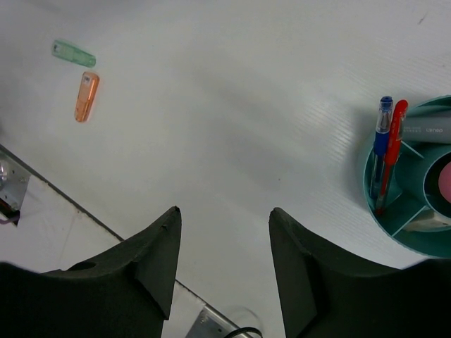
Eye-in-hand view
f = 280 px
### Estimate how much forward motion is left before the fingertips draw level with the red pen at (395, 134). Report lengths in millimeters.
97mm.

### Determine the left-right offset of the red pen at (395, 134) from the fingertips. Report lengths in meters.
0.145m to the right.

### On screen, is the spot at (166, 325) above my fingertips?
No.

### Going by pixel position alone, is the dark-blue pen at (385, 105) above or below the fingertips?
Above.

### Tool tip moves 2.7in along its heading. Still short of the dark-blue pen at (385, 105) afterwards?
Yes.

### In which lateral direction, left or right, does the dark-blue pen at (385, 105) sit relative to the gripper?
Right.

